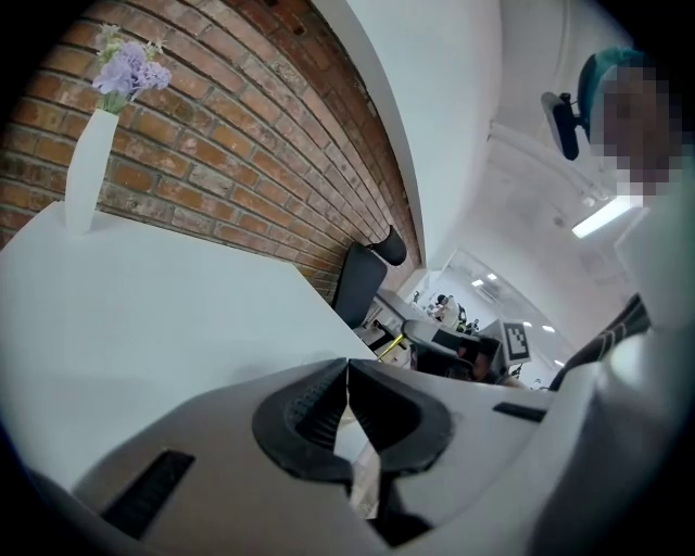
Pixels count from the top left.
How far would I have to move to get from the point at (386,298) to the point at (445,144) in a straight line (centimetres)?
135.3 cm

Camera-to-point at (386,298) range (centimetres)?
163.2 cm

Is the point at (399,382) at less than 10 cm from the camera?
yep

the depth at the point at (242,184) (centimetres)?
39.1 cm

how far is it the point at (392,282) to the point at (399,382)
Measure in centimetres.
232.0 cm

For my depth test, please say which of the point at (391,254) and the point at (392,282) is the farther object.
the point at (392,282)

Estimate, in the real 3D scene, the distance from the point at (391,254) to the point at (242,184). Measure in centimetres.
81.8 cm

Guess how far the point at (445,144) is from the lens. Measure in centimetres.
71.3 cm

